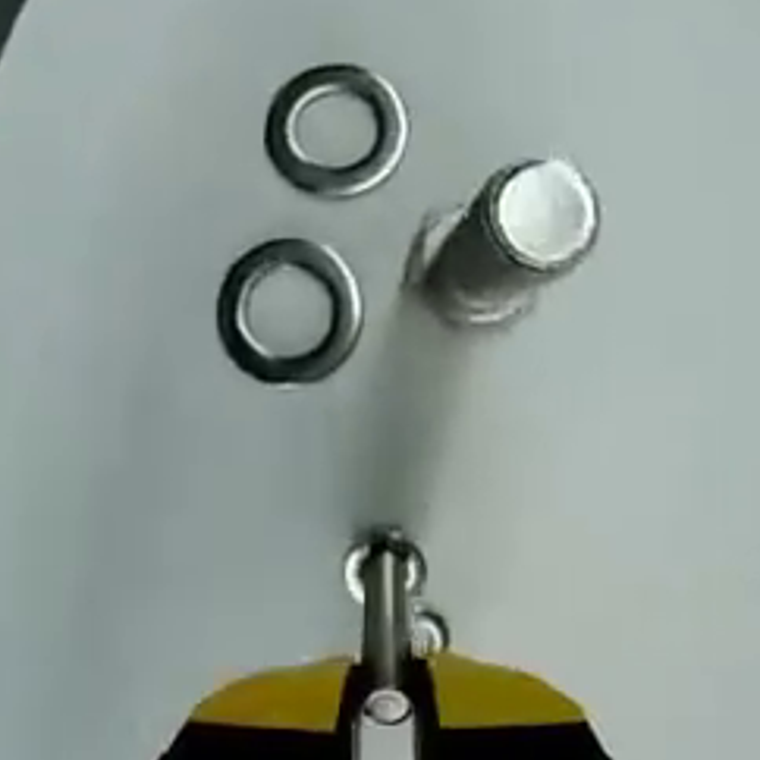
Operator: With view-space z negative in front of the camera, would the metal cylinder at pixel (485, 255) or the washer at pixel (318, 83) have a z of greater magnitude? Answer the metal cylinder at pixel (485, 255) or the washer at pixel (318, 83).
Robot: the washer
Operator: Approaching the metal cylinder at pixel (485, 255) to sweep it apart from the washer at pixel (318, 83): come at it from the right or left, in camera terms?
Robot: left
Operator: If the picture were rotated 270 degrees clockwise, would the washer at pixel (318, 83) appear above or below the metal cylinder at pixel (485, 255)?
Robot: below
